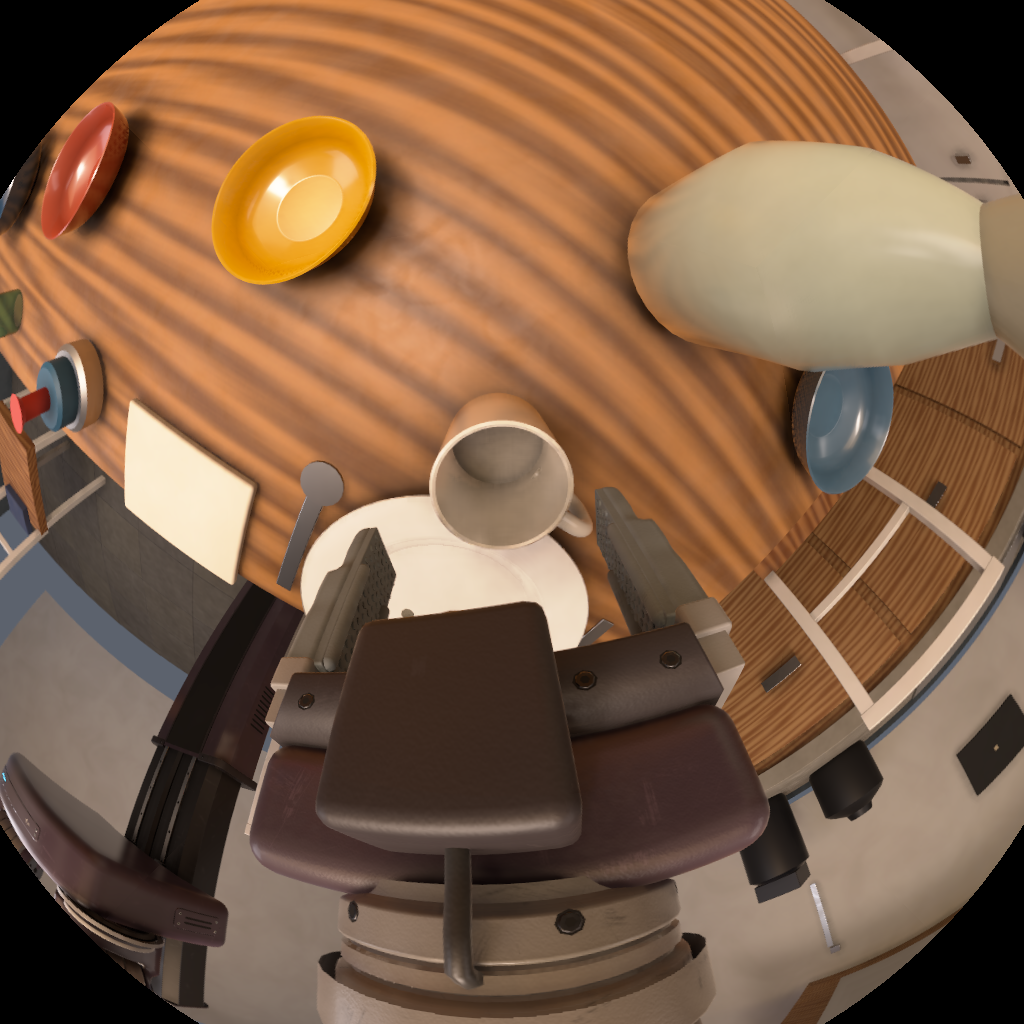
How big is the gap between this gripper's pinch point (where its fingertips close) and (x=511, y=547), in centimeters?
5.0

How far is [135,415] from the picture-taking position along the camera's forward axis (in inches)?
7.87

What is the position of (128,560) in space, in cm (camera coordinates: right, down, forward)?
(-213.1, 27.0, 117.8)

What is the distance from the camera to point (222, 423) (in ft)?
0.760

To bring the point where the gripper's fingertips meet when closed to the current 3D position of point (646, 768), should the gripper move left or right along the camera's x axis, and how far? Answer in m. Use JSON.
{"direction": "right", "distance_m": 0.032}

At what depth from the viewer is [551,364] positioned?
0.236 m

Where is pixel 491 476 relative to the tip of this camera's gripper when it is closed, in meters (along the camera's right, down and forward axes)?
(-0.005, -0.037, 0.112)

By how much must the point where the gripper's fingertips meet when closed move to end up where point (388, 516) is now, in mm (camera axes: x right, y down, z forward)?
(-84, -7, 107)

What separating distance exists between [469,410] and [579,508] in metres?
0.098

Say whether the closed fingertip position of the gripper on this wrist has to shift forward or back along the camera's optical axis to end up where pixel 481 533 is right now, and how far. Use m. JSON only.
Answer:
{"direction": "forward", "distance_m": 0.055}

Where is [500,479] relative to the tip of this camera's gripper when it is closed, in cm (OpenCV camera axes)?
(0.1, -3.5, 11.4)

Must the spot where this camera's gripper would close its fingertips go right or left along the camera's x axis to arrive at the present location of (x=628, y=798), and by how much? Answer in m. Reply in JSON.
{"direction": "right", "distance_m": 0.028}

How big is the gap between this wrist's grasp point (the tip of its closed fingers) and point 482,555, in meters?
0.151

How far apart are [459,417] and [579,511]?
10.0cm

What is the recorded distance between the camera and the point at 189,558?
3.919 ft

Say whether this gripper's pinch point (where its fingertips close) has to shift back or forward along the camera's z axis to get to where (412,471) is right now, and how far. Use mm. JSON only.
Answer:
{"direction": "forward", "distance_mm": 112}

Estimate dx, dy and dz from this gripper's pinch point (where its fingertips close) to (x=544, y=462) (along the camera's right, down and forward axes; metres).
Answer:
(0.033, -0.045, 0.092)

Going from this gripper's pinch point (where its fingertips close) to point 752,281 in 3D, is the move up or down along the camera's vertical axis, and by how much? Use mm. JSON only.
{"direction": "up", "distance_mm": 91}

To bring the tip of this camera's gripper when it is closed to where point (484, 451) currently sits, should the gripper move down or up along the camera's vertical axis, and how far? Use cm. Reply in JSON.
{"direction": "up", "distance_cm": 5.4}

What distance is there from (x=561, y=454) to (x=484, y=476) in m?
0.101
